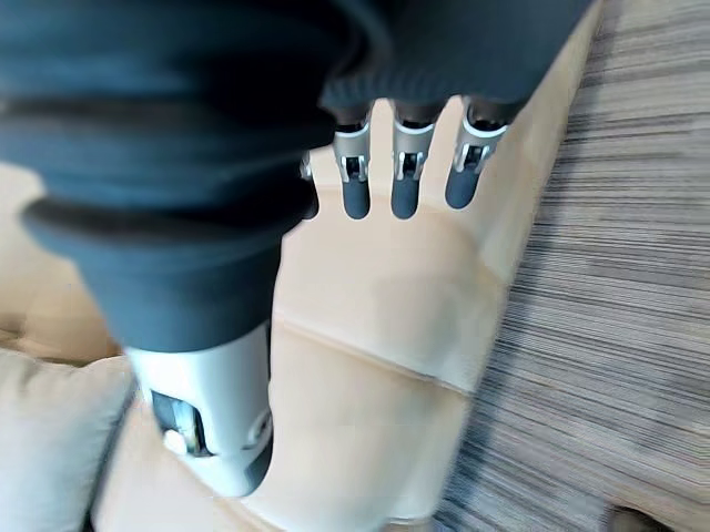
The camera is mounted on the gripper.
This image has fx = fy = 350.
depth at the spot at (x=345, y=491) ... 36 centimeters.
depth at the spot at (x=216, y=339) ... 6 centimeters.
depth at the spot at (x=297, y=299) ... 43 centimeters.
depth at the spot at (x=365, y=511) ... 37 centimeters.
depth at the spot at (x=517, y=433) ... 57 centimeters.
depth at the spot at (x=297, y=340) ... 41 centimeters.
